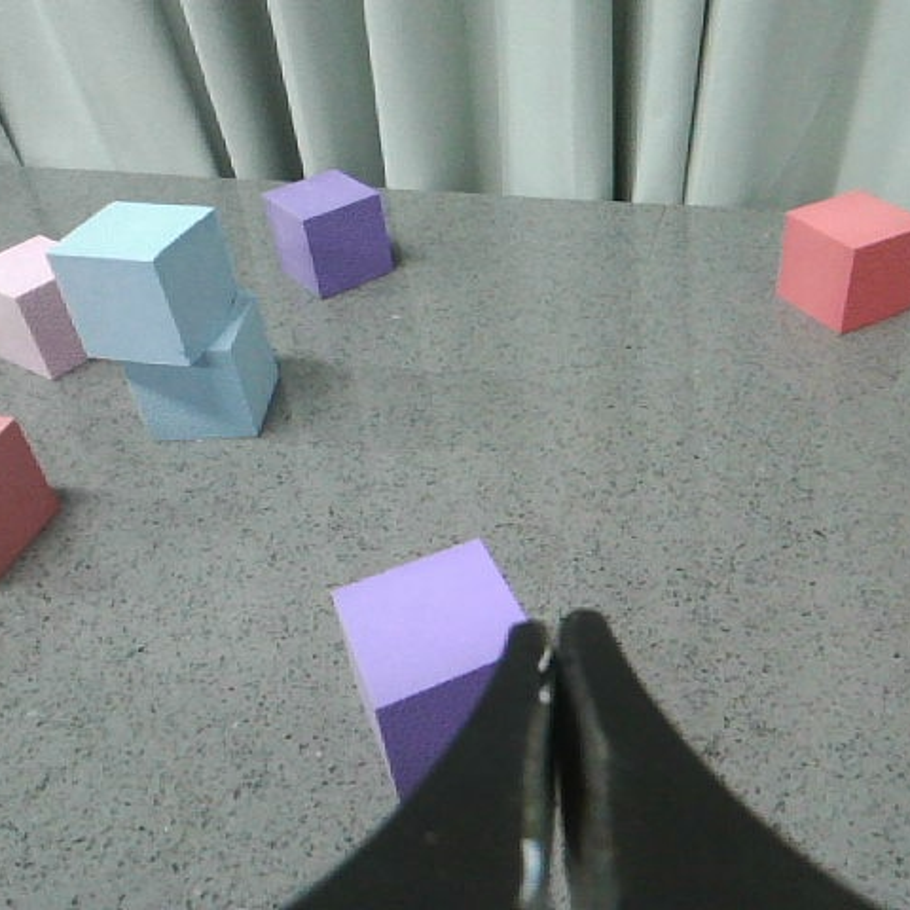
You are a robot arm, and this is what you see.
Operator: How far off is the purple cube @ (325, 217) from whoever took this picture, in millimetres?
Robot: ~620 mm
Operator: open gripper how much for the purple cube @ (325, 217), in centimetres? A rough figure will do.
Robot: ~8 cm
